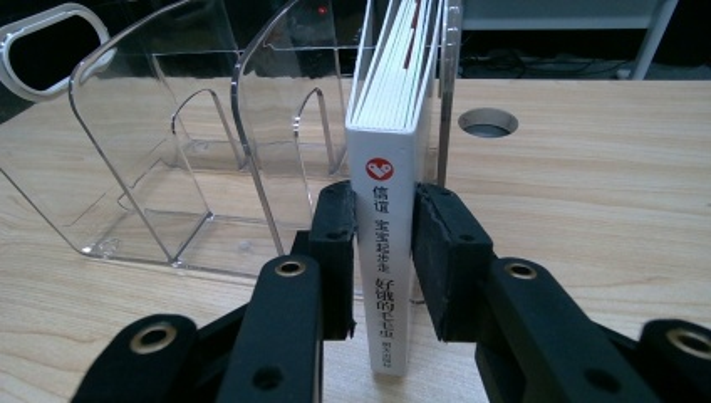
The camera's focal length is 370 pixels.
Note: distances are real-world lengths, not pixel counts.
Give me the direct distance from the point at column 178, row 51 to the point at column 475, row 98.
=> Approximately 258 mm
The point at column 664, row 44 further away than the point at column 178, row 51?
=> Yes
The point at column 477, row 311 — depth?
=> Approximately 79 mm
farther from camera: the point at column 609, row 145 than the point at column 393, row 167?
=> Yes
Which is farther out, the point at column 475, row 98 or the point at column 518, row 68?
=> The point at column 518, row 68
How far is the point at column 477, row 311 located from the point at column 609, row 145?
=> Approximately 267 mm
